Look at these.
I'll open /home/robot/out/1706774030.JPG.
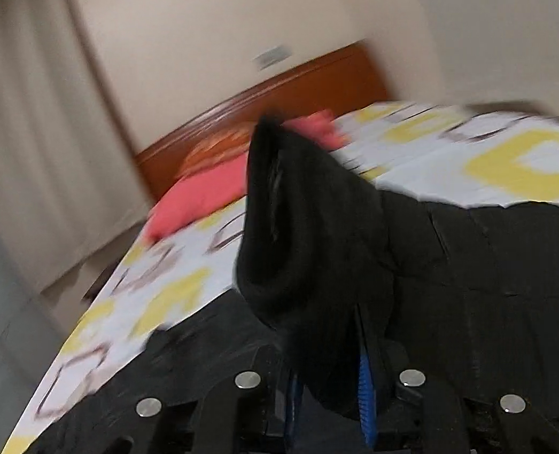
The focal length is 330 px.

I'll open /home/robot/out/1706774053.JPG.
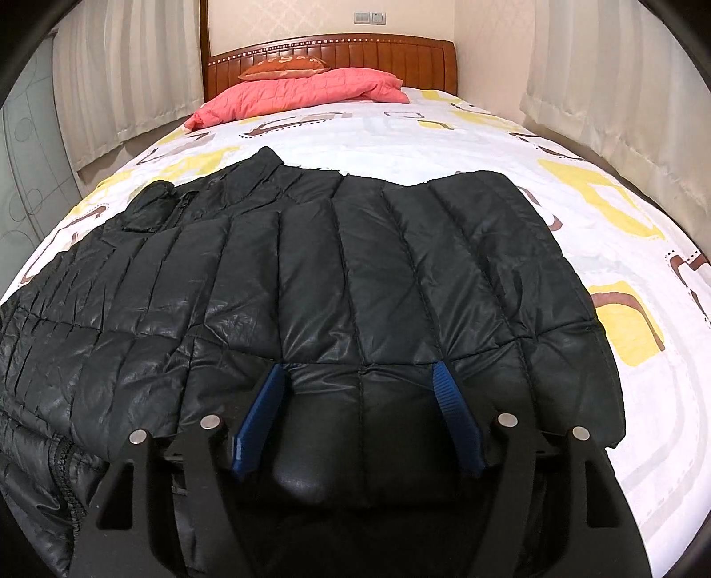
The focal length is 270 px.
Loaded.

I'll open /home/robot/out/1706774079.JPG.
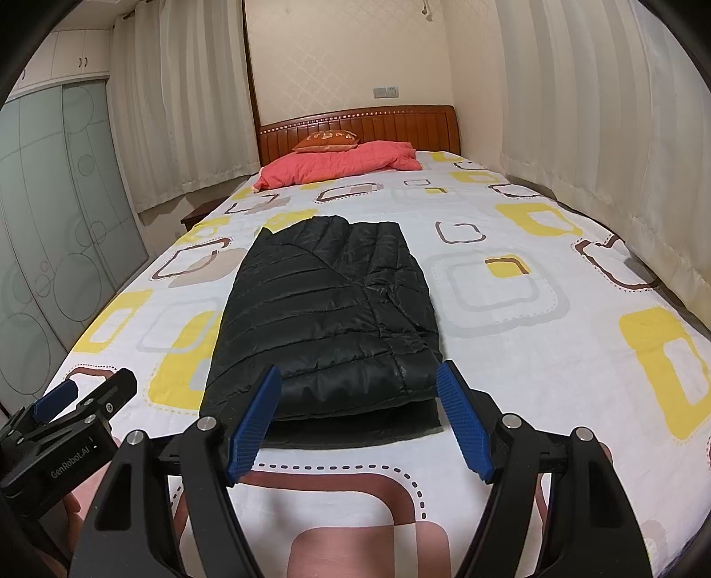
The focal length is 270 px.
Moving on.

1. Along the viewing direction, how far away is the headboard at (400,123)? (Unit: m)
Close to 1.52 m.
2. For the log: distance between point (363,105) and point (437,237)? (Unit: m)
1.50 m or so.
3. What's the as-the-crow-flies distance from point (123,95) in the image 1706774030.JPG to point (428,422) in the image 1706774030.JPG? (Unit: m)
It's about 1.97 m.
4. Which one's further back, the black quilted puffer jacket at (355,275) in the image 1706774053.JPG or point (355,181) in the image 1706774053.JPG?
It would be point (355,181) in the image 1706774053.JPG.
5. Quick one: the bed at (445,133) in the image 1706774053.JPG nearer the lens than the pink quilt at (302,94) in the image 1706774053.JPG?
yes
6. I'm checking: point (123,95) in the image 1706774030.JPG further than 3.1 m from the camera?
no
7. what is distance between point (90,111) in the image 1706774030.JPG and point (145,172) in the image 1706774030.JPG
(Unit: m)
~0.49 m
